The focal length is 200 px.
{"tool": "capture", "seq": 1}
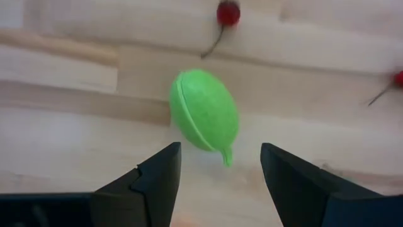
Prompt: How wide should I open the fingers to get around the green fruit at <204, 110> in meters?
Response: 0.062

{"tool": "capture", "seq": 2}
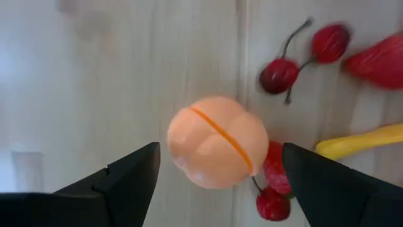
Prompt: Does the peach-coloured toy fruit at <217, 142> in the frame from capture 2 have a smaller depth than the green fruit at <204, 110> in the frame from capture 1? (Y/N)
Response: Y

